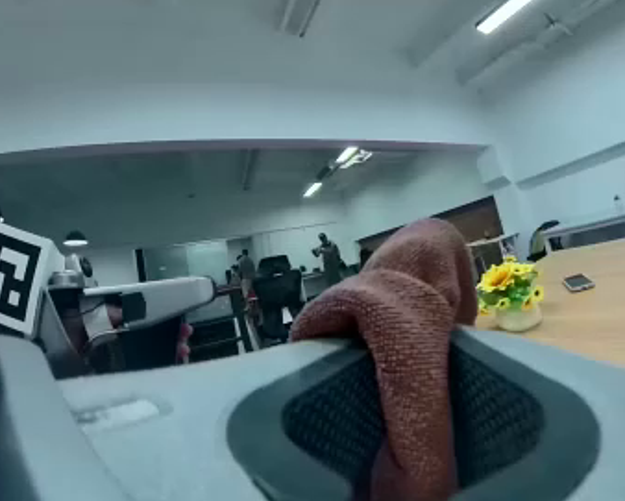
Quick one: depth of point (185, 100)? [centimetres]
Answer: 216.6 centimetres.
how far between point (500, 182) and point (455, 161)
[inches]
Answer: 42.5 inches.
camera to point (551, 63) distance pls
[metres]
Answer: 2.027 metres.
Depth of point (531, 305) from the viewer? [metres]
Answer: 0.533 metres.
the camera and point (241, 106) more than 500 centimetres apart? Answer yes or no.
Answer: No.
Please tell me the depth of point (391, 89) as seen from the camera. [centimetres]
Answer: 279.2 centimetres.
